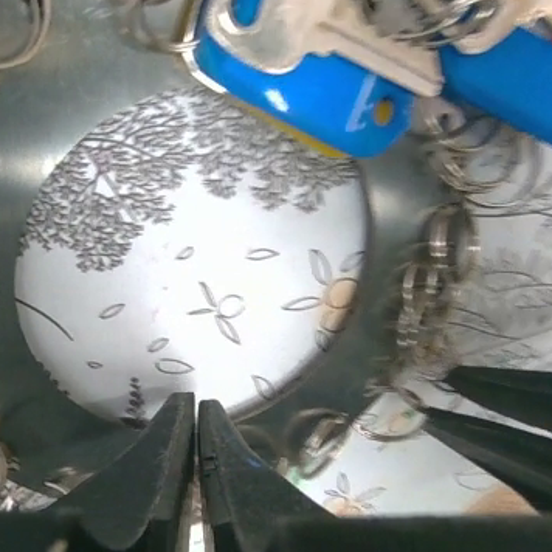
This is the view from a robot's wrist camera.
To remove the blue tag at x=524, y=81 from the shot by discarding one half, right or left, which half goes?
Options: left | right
right
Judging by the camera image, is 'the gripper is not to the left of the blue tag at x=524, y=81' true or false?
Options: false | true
false
